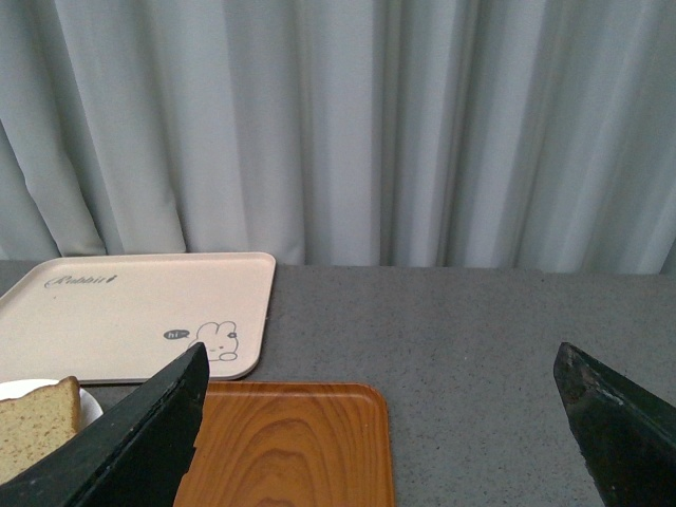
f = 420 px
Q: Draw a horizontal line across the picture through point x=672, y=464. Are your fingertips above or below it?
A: above
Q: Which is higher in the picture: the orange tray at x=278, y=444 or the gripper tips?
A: the gripper tips
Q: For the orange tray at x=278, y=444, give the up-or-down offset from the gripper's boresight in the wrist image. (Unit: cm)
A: down by 28.2
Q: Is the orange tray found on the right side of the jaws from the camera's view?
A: no
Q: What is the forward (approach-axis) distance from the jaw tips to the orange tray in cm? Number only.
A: 18.0
